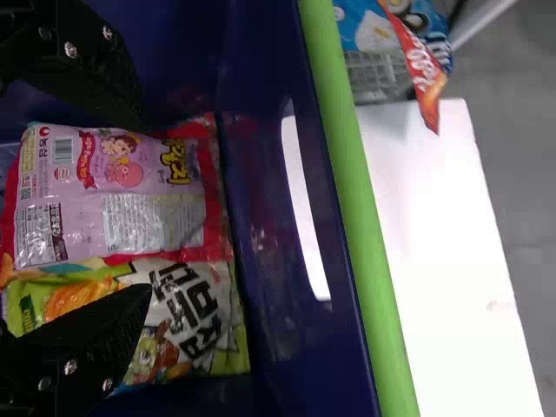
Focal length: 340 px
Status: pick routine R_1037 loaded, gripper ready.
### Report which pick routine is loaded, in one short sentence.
The loaded pick routine is R_1037.

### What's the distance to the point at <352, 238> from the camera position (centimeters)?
Approximately 14.1 cm.

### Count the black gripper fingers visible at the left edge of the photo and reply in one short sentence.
There are two black gripper fingers.

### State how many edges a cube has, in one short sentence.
A cube has twelve edges.

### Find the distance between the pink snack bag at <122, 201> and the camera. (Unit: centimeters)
Around 35.1 cm.

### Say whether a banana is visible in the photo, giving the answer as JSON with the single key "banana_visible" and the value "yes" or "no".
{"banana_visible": "no"}

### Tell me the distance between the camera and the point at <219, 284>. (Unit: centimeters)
It's 38.7 cm away.

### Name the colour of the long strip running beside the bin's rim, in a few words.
Bright green.

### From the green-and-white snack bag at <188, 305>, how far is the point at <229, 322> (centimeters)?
The distance is about 5.0 cm.

